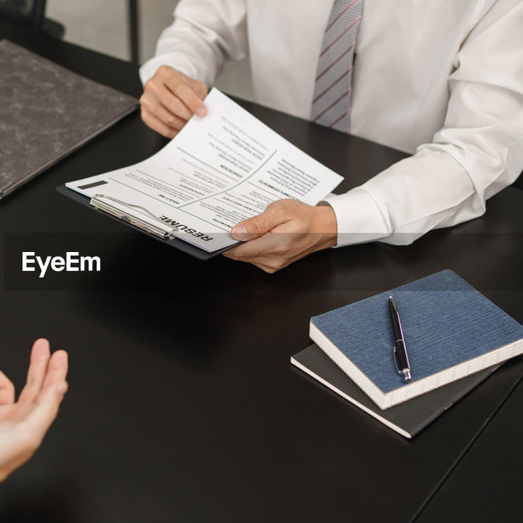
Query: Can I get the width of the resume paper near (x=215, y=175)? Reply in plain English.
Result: roughly 19.9 cm
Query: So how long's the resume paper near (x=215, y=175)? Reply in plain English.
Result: Around 34.2 cm long.
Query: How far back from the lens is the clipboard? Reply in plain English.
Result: Close to 91.6 cm.
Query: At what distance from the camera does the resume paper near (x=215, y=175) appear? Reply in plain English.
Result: Somewhere near 108.3 cm.
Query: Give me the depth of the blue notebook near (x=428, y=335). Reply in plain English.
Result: Looks like 87.9 cm.
